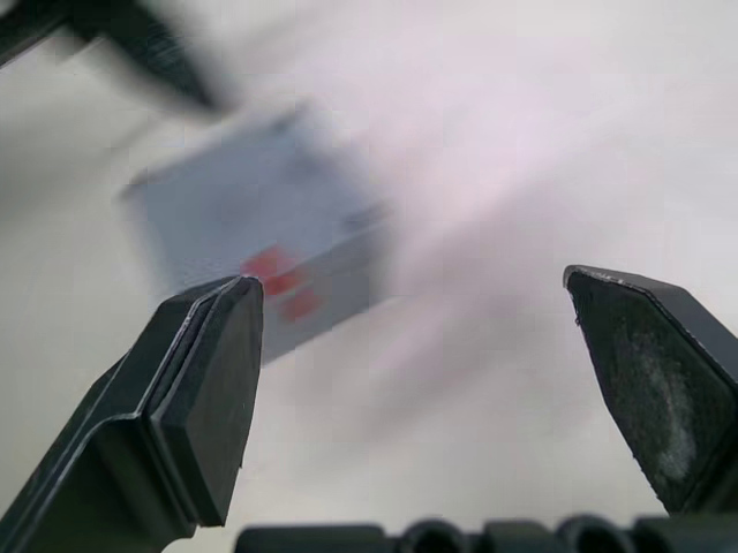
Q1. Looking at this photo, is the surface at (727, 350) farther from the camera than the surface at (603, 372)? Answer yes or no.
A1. no

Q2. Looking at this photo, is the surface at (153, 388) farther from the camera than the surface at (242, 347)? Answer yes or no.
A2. no

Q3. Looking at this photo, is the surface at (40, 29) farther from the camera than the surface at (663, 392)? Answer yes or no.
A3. yes

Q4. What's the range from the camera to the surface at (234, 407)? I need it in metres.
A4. 0.076m

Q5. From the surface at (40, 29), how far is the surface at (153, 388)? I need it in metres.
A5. 0.203m

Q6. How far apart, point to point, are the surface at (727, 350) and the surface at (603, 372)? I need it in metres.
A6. 0.027m

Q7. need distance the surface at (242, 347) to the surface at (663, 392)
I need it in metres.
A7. 0.071m

